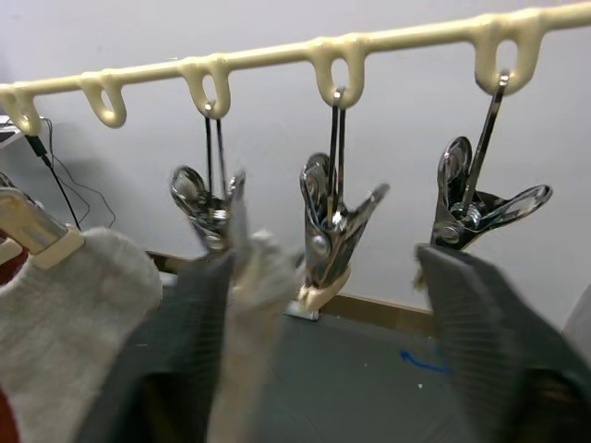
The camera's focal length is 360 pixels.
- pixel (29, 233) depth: 16 cm
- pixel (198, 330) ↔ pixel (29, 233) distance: 14 cm
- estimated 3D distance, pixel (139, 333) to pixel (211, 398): 2 cm
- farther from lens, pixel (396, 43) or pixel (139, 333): Pixel (396, 43)
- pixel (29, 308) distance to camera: 17 cm
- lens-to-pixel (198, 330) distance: 7 cm
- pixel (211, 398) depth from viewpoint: 8 cm
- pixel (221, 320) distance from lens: 8 cm
